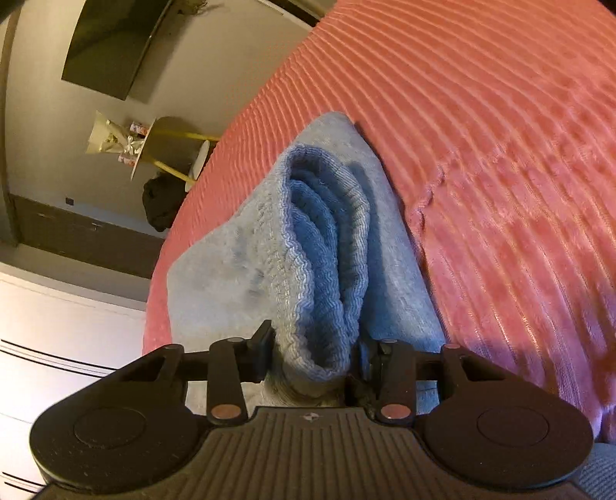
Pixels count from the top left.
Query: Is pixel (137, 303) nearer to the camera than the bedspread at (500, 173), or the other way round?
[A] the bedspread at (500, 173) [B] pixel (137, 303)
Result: A
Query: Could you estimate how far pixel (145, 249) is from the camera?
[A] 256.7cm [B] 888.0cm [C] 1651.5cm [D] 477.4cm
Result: A
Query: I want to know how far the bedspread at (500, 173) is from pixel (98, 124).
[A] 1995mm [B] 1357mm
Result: A
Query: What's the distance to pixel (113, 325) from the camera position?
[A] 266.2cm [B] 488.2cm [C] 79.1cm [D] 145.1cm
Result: D
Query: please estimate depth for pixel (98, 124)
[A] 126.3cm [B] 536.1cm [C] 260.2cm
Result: A
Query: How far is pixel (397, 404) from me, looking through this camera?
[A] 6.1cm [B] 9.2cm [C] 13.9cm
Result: A
